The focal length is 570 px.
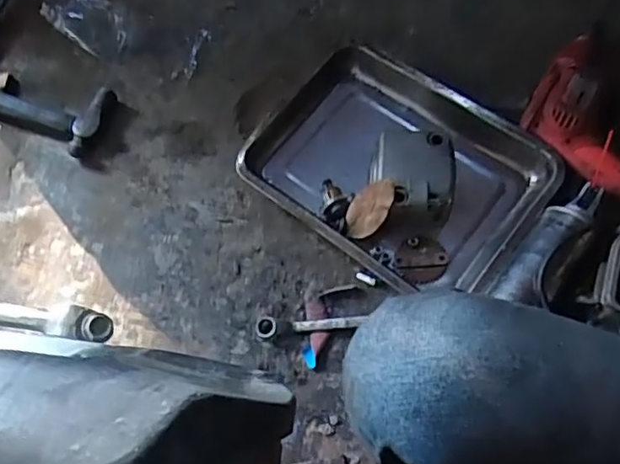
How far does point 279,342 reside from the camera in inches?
27.30

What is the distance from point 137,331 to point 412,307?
467 mm

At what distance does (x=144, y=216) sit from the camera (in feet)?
2.453

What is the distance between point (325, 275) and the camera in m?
0.725

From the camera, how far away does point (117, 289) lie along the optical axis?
0.711m

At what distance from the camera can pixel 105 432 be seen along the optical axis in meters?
0.157

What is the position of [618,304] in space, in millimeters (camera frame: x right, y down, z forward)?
(315, 74, 610)

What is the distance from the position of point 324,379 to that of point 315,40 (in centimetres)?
49.8

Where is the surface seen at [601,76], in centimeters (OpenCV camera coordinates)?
(37.3, -20.1, 76.1)

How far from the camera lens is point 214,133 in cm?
81.2

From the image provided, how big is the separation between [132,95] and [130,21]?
16.2cm

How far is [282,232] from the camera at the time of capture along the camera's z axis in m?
0.752

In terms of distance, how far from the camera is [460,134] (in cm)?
76.2

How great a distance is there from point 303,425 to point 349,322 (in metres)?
0.130

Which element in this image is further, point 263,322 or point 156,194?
point 156,194

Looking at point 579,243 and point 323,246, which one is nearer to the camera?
point 579,243

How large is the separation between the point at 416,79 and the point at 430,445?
23.11 inches

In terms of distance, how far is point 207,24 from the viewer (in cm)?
86.2

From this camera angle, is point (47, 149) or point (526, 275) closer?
point (526, 275)

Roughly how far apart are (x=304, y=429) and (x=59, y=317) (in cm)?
42.4

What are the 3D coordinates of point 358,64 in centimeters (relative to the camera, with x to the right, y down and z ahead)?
(6.6, -23.4, 80.0)

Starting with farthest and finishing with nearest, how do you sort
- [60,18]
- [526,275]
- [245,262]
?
[60,18], [245,262], [526,275]

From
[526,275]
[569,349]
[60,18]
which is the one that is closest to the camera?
[569,349]
